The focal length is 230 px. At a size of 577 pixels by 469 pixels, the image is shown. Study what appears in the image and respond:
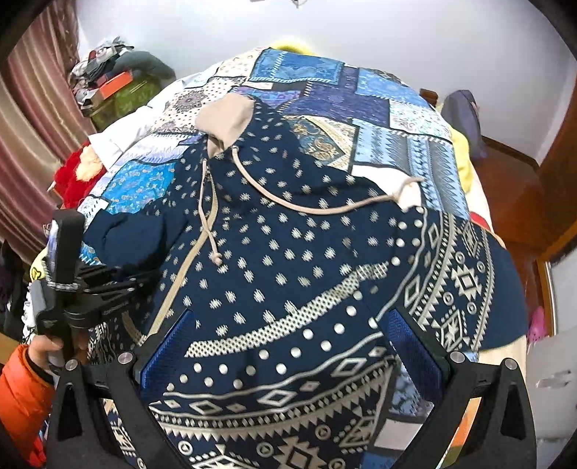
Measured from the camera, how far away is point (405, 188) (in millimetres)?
242

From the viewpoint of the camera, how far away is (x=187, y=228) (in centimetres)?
30.8

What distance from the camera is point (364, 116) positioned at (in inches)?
14.60

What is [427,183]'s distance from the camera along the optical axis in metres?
0.26

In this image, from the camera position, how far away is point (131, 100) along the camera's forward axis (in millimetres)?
1059

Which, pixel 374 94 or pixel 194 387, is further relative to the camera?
pixel 374 94

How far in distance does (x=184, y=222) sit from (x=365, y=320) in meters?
0.28

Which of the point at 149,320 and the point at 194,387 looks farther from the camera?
the point at 149,320

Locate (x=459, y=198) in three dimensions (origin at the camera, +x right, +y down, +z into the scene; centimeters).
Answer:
(24.2, -5.3, 25.1)

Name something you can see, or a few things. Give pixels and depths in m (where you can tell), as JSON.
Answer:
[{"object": "navy patterned hoodie", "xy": [296, 259], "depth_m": 0.231}, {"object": "red plush toy", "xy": [78, 170]}, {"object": "patchwork quilt", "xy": [395, 115], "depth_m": 0.369}]

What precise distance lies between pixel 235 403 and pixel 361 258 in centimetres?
18.0

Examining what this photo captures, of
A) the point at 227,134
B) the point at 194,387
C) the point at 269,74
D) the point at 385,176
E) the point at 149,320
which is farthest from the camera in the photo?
the point at 269,74

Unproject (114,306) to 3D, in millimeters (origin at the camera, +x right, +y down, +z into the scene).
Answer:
(-171, 68, 165)

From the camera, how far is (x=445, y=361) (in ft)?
0.19

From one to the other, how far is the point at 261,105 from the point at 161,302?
37.6cm

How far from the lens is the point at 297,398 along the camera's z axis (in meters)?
0.14

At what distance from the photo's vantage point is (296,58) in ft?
1.78

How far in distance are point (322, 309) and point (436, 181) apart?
0.808 ft
